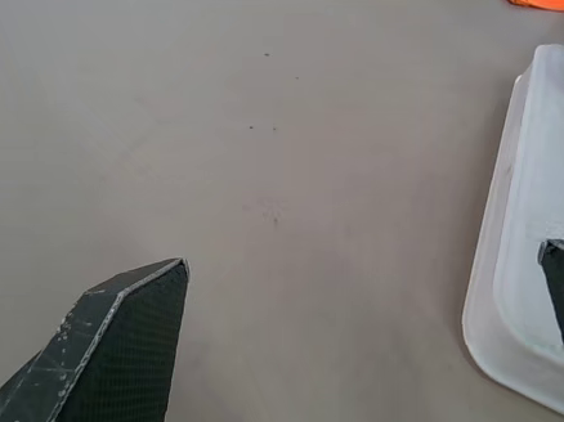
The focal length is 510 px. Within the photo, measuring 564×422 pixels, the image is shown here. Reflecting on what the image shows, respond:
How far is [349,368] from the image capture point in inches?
5.50

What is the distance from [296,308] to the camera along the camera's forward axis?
0.491ft

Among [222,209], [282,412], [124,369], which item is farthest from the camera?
[222,209]

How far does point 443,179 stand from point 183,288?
0.142 metres

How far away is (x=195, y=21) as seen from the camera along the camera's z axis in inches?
9.81

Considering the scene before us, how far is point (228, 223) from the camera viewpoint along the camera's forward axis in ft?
0.549

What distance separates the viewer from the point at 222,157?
0.188 meters

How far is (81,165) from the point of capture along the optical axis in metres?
0.172

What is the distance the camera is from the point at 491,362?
0.472 feet

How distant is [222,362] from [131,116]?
104 millimetres

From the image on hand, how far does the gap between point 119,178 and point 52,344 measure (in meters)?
0.112

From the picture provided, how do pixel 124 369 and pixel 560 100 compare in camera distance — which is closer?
pixel 124 369

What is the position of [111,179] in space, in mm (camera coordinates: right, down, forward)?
(-55, -10, 171)

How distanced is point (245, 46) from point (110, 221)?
12.1 centimetres

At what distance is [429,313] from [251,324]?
0.058m

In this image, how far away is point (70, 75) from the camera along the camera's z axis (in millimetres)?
203

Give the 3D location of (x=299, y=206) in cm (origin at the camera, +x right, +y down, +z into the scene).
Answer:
(0.6, -0.1, 17.9)

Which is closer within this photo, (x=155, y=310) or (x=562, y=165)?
(x=155, y=310)

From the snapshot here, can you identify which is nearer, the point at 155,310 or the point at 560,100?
the point at 155,310

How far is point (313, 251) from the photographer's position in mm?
166

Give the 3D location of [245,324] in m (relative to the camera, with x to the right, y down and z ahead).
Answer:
(-0.010, 0.032, 0.143)

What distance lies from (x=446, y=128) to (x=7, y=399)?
214 mm

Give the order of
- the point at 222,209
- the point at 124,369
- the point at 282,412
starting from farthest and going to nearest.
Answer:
1. the point at 222,209
2. the point at 282,412
3. the point at 124,369
